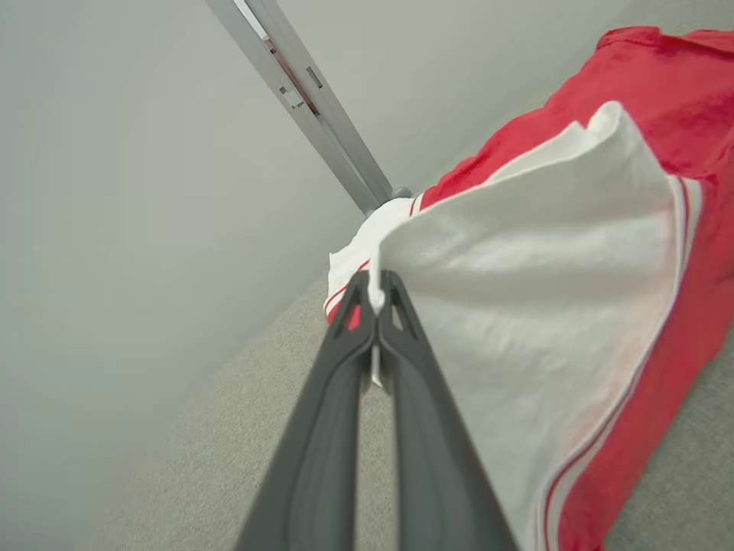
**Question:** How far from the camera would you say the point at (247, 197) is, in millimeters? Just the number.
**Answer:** 626

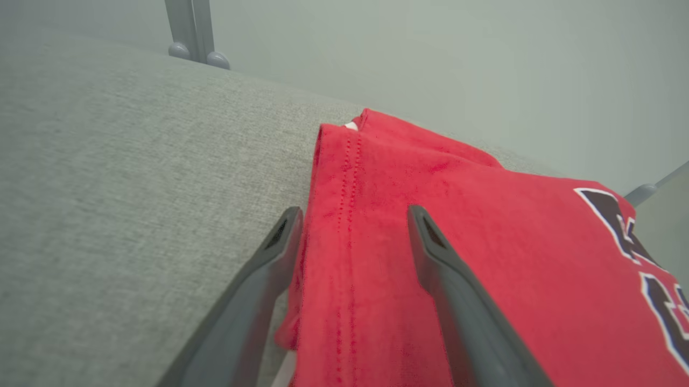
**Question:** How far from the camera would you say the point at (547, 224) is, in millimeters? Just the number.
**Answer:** 124

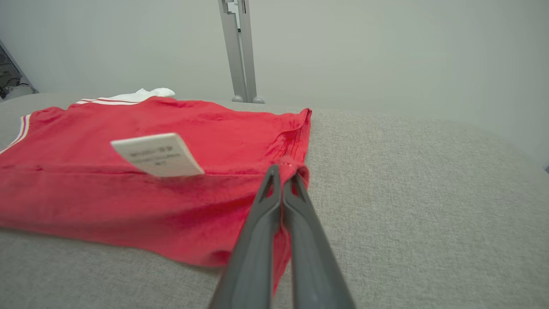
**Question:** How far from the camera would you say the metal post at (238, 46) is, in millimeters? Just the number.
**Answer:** 603

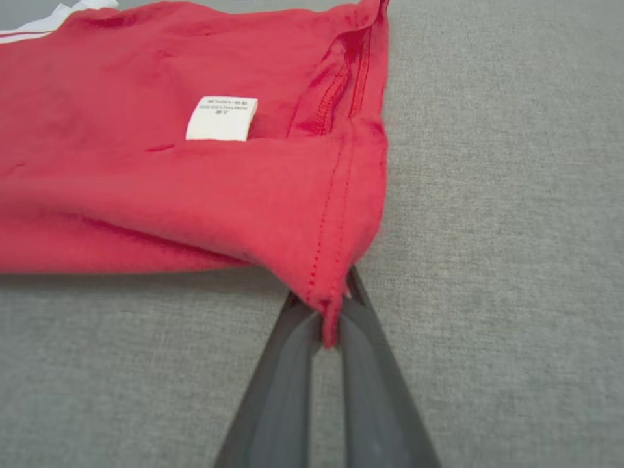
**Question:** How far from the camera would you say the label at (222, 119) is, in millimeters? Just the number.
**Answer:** 152

